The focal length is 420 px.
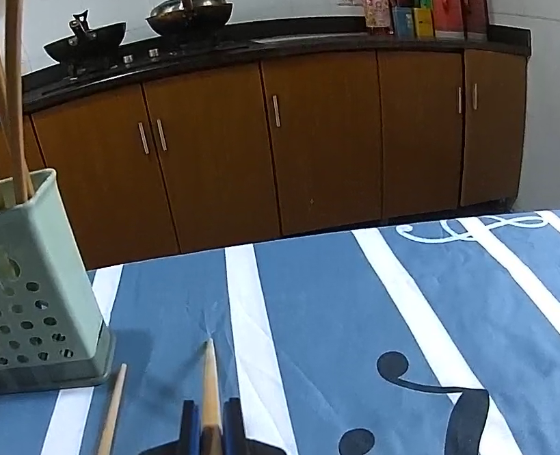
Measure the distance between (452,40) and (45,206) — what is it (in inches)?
64.50

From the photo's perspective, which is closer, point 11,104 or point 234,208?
point 11,104

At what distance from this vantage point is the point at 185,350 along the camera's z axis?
0.286 meters

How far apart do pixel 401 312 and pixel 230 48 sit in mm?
1287

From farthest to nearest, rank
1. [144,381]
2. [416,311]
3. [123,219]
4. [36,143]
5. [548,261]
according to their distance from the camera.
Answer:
1. [123,219]
2. [36,143]
3. [548,261]
4. [416,311]
5. [144,381]

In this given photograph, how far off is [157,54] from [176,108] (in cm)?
26.4

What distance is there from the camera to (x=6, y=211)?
0.617ft

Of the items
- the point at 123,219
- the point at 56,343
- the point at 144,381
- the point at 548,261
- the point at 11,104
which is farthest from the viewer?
the point at 123,219

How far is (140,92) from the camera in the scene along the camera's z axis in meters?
1.227

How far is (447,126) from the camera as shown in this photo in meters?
1.525

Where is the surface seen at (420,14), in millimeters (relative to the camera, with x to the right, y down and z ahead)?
(650, -974, 1644)

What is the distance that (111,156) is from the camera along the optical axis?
1283 millimetres

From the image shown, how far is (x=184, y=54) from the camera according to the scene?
1.331 meters

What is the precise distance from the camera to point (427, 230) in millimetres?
430

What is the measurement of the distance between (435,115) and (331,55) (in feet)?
1.531

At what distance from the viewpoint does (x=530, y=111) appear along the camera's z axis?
155.3 centimetres

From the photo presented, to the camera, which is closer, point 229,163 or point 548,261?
point 548,261

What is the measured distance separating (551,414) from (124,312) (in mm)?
336

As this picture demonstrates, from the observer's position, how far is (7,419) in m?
0.224

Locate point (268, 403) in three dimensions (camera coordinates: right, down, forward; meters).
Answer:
(-0.005, 0.106, 0.240)

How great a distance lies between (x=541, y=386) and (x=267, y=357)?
0.643 ft

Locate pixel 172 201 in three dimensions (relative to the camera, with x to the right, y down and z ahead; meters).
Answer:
(-0.363, -0.094, 1.409)
